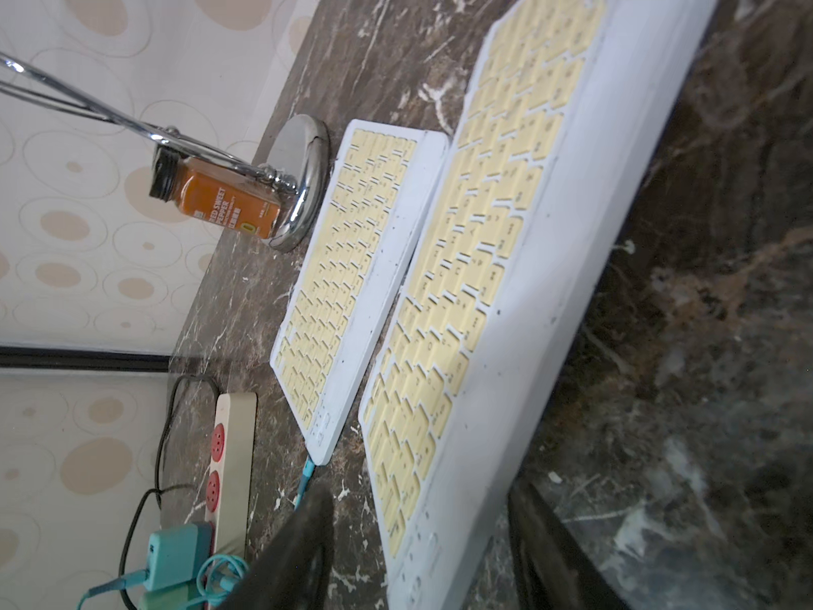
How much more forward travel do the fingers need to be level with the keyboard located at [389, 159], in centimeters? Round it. 21 cm
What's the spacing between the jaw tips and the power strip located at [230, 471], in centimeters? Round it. 34 cm
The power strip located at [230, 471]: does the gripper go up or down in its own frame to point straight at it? Down
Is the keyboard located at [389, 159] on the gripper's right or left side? Left
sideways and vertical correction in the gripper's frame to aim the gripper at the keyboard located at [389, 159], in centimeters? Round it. 3 cm to the left / 6 cm up
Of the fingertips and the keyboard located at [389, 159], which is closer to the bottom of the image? The fingertips
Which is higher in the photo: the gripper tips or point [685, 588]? The gripper tips
